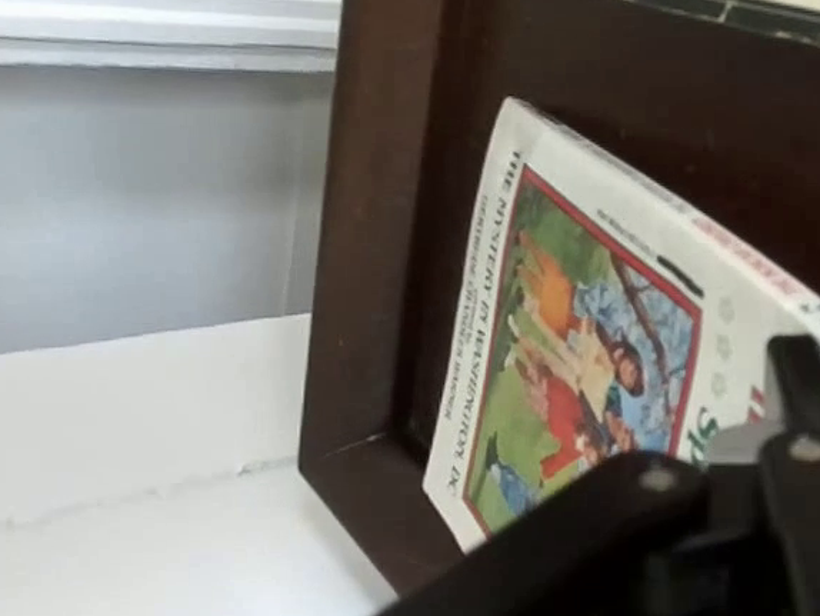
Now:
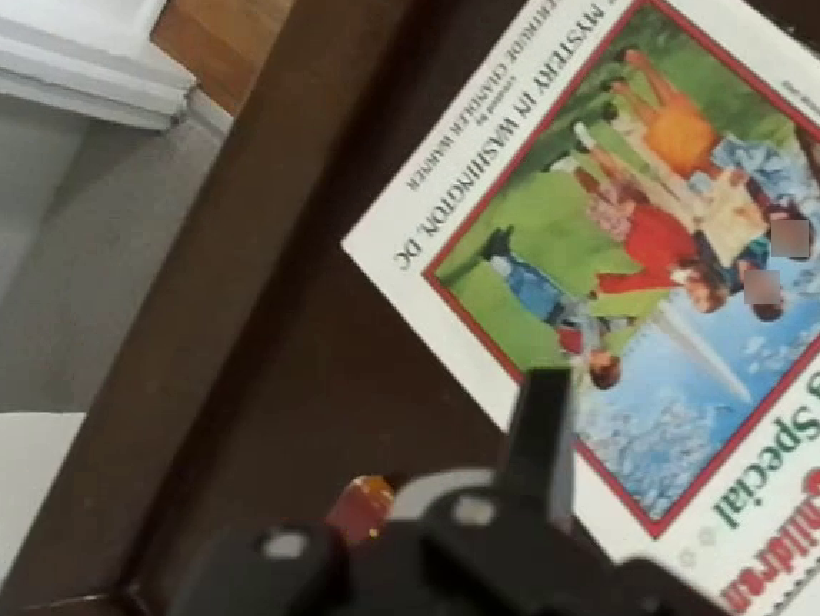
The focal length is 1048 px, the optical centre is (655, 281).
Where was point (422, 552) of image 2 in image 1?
on the gripper
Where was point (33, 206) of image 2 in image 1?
hidden
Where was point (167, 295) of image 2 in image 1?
[345, 116]
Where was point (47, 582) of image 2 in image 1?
[333, 431]
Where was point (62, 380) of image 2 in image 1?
hidden
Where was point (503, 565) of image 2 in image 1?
on the gripper
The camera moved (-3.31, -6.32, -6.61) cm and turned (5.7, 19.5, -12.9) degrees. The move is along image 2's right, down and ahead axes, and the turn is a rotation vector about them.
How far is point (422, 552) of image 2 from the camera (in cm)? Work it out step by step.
Match in image 1: it moves with the camera, so can't triangulate
Estimated depth: about 11.2 cm
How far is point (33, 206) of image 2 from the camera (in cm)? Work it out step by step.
Match in image 1: hidden, so can't triangulate
Estimated depth: about 156.1 cm
